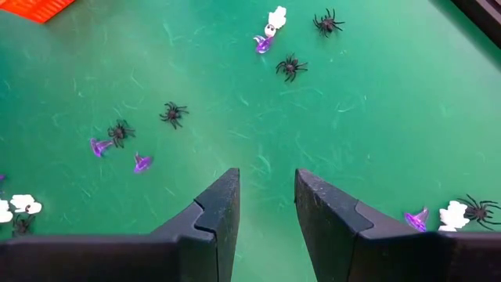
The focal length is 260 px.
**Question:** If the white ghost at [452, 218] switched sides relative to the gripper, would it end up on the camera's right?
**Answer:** no

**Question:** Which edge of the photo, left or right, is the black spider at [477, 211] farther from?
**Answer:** left

